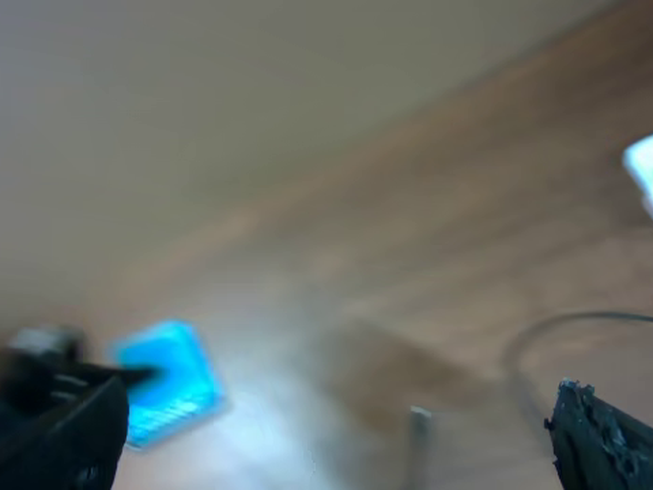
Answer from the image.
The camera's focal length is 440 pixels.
Operator: In this picture, how far from the camera is pixel (412,131)? Roughly is fine. Tell me briefly.
Robot: The camera is 0.64 m from pixel (412,131).
Operator: In this picture, how far from the camera is pixel (528,44)? Roughly is fine. Tell me briefly.
Robot: The camera is 0.59 m from pixel (528,44).
Operator: In this picture, how far from the camera is pixel (495,429)? Roughly is fine. Tell me briefly.
Robot: The camera is 0.45 m from pixel (495,429).
Operator: In this picture, how far from the camera is pixel (603,138)? Roughly is fine. Tell me briefly.
Robot: The camera is 0.51 m from pixel (603,138).
Operator: In this picture, how far from the camera is pixel (59,275)? Roughly is fine. Tell me briefly.
Robot: The camera is 0.79 m from pixel (59,275).
Operator: In this picture, how far from the camera is pixel (195,294)? Roughly is fine. Tell me briefly.
Robot: The camera is 0.71 m from pixel (195,294).
Operator: Estimate the camera's range to pixel (595,223). Roughly is fine. Tell me briefly.
Robot: Close to 0.48 m.
